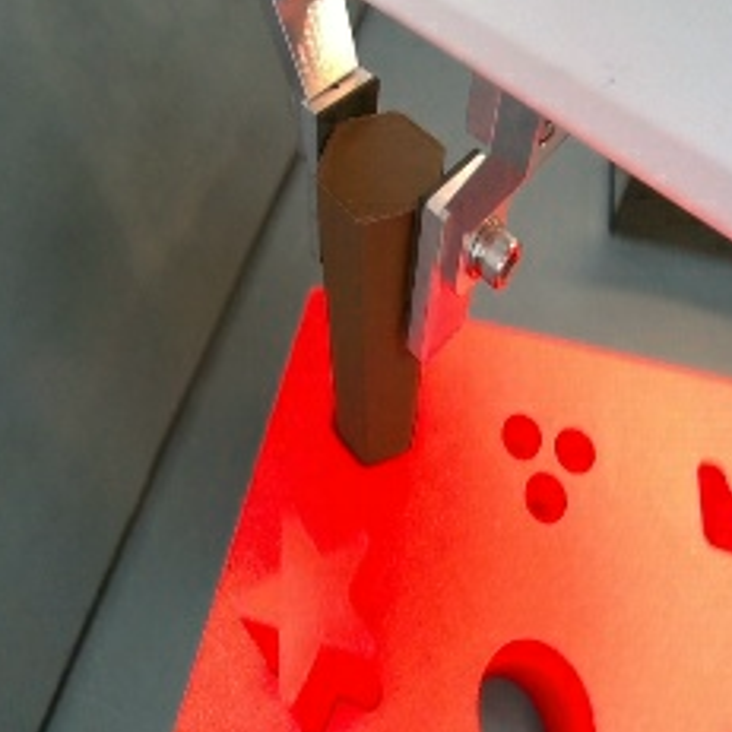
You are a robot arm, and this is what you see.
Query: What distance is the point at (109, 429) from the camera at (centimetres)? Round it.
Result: 23cm
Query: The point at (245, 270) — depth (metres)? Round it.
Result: 0.30m
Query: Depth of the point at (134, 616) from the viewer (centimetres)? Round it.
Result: 21cm
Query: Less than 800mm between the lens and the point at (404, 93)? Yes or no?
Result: Yes
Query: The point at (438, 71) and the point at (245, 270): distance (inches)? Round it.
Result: 8in
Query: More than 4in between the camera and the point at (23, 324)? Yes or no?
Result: Yes
